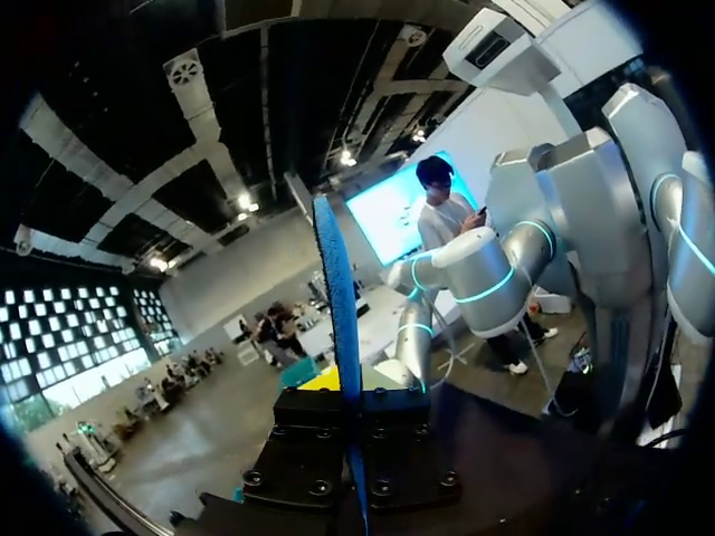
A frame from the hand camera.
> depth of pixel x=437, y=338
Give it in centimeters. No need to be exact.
~271 cm
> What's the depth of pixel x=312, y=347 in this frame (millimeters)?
~3996 mm
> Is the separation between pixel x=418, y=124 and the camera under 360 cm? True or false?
false
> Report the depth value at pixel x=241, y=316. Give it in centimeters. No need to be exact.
~674 cm
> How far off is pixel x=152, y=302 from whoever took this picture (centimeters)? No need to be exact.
~622 cm
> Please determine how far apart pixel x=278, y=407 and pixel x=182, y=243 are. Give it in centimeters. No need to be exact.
~855 cm
